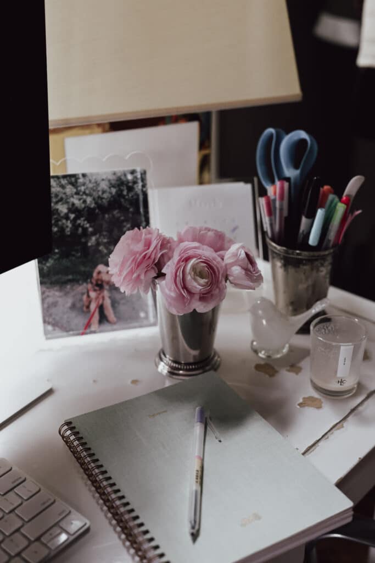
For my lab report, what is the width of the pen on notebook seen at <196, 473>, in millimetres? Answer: About 9 millimetres
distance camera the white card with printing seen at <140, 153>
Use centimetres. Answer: About 104.1 centimetres
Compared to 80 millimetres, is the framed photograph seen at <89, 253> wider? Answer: Yes
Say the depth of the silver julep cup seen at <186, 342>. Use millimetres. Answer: About 901 millimetres
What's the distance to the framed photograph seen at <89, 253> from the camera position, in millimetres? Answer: About 978 millimetres
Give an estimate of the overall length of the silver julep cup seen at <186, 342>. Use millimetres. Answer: About 95 millimetres
